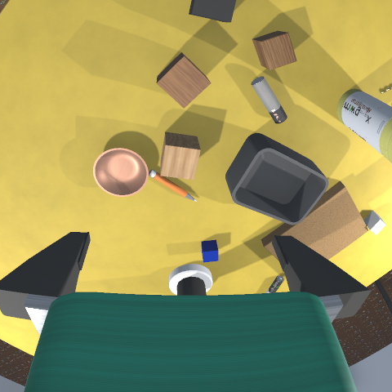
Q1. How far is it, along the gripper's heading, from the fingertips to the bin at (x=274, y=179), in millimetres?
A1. roughly 303 mm

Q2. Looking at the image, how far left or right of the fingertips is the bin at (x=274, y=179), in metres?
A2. right: 0.170 m

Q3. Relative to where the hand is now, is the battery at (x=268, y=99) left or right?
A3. right

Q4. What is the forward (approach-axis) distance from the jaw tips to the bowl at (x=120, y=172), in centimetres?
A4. roughly 29.9 cm

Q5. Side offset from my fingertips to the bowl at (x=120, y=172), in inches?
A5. left: 3.1 in

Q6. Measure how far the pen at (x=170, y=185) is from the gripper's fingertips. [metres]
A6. roughly 0.326 m

